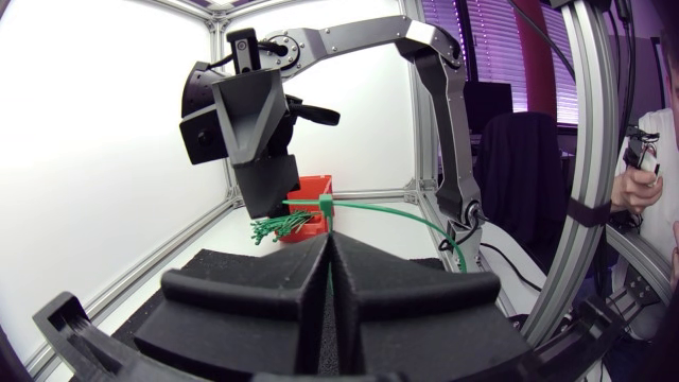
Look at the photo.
The spot at pixel (456, 158) or the spot at pixel (506, 74): which one is farther away from the camera?

I think the spot at pixel (506, 74).

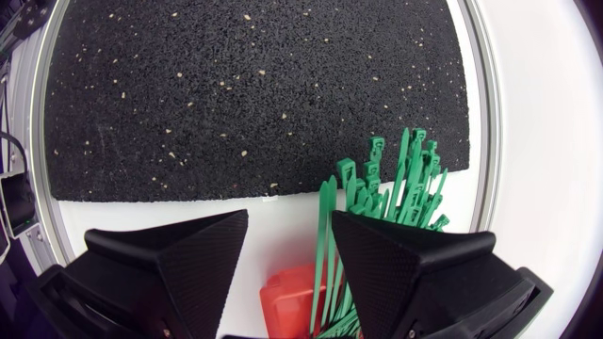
The spot at pixel (288, 85) or the spot at pixel (451, 65): which one is farther away from the camera?

I think the spot at pixel (451, 65).

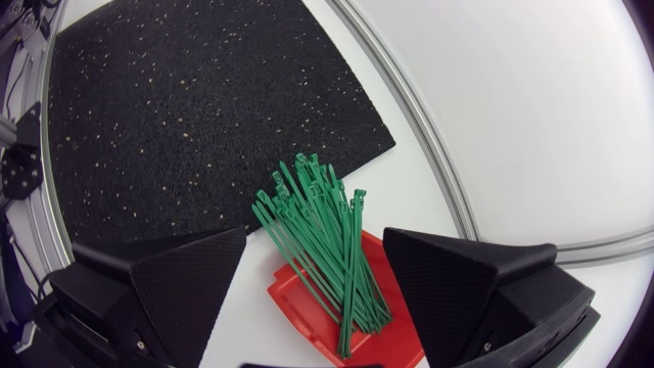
The spot at pixel (427, 322) or the spot at pixel (308, 303): which one is farther away from the camera?

I think the spot at pixel (308, 303).

